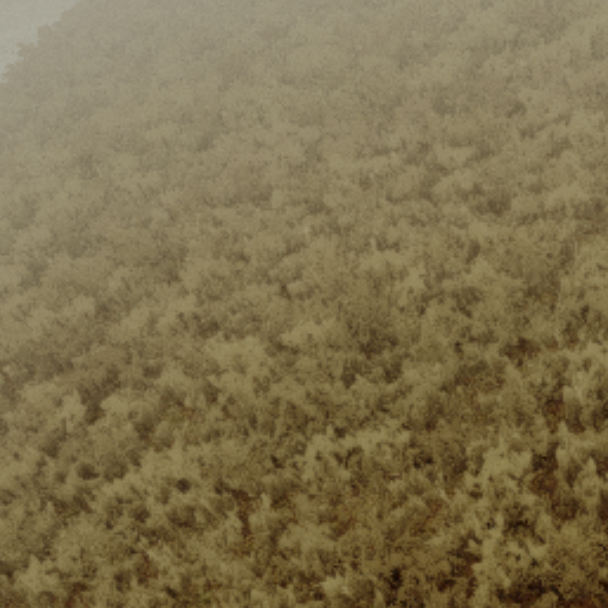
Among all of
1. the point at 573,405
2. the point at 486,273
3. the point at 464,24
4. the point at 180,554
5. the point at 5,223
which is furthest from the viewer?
the point at 464,24

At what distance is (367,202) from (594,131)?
9.65 feet

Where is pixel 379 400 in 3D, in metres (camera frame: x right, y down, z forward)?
(0.76, 0.96, 7.23)

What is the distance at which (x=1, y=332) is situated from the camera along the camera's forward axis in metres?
10.5

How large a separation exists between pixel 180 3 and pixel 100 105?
7.35 m

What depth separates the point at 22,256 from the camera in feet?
41.1

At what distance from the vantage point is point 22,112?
1879 centimetres

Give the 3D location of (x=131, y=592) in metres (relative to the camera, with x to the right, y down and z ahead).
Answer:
(-1.36, 2.33, 6.00)

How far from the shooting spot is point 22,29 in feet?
107

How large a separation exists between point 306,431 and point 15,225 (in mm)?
9079

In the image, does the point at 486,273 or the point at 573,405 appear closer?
the point at 573,405

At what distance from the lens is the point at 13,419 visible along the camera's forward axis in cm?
897

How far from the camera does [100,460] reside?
7690 mm

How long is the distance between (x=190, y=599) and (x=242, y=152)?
8060mm

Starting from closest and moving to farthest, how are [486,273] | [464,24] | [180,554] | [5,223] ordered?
[180,554]
[486,273]
[5,223]
[464,24]

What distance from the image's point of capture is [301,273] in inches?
381

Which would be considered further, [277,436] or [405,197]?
[405,197]

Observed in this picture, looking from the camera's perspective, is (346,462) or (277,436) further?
(277,436)

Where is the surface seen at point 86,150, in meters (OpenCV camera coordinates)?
(-4.08, -2.85, 15.47)

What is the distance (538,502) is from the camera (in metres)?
5.63

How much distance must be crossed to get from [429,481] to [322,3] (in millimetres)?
15400

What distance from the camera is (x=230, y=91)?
1495 centimetres

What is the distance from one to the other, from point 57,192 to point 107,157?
42.2 inches
